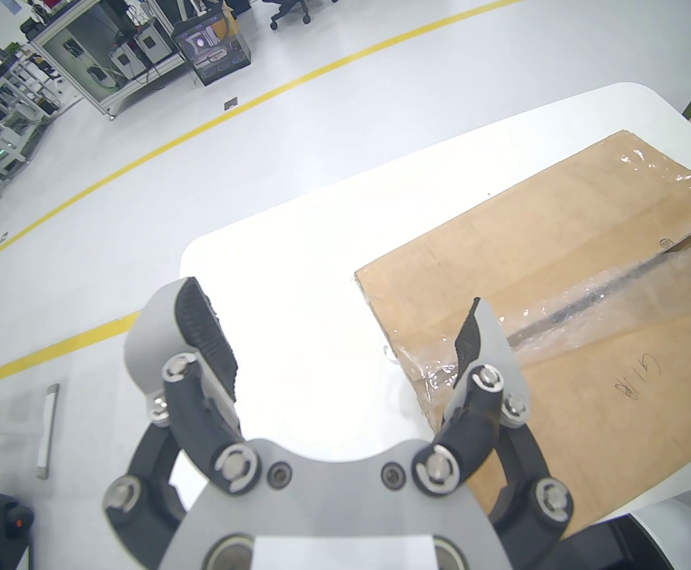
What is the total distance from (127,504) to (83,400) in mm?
1854

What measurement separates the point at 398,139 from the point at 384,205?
112.0cm

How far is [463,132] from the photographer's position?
4.294ft

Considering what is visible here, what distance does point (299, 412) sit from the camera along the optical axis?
385mm

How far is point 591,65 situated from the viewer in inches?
50.23

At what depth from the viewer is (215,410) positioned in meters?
0.07

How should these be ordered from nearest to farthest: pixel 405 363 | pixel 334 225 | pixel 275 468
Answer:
pixel 275 468 → pixel 405 363 → pixel 334 225

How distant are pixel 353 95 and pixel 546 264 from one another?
183.5 centimetres

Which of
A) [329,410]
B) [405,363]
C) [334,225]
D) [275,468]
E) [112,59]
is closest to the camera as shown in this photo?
[275,468]

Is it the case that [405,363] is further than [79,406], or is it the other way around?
[79,406]

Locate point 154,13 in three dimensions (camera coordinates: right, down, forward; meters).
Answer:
(-1.592, -2.265, 1.977)

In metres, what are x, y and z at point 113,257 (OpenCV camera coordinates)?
(-1.498, -0.180, 1.638)

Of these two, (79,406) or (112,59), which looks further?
(112,59)

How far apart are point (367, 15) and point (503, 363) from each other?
9.366 feet

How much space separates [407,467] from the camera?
0.06 meters

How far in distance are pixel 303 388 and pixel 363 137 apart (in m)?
1.46

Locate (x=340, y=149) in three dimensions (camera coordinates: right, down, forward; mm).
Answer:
(-26, -750, 1479)

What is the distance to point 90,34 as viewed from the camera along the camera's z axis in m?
2.08

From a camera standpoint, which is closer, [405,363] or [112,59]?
[405,363]

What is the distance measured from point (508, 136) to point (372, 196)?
266 millimetres

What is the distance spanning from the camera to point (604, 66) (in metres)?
1.25

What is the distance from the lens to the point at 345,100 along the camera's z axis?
5.379 ft

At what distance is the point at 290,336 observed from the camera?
43.7cm
